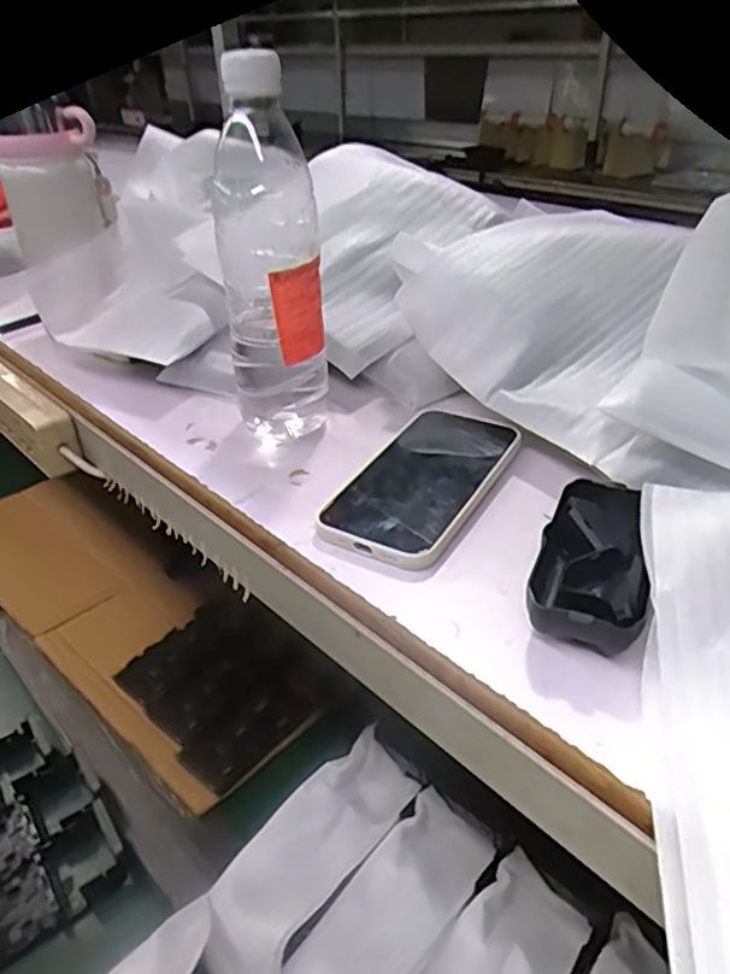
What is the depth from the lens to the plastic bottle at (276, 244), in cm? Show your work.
Edge pixels: (246, 48), (291, 440)
Physical span across the line of sight ≈ 25.4 cm
Apparent span = √((291 - 246)² + (440 - 48)²) = 395 px
Focal length ≈ 690 px
Distance from the camera = focal length × physical span / apparent span = 690 × 25.4 / 395 = 44.4 cm
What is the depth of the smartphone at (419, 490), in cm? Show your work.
Edge pixels: (362, 552), (494, 421)
Physical span across the line of sight ≈ 11.6 cm
Apparent span = √((494 - 362)² + (552 - 421)²) = 186 px
Distance from the camera = focal length × physical span / apparent span = 690 × 11.6 / 186 = 43.0 cm
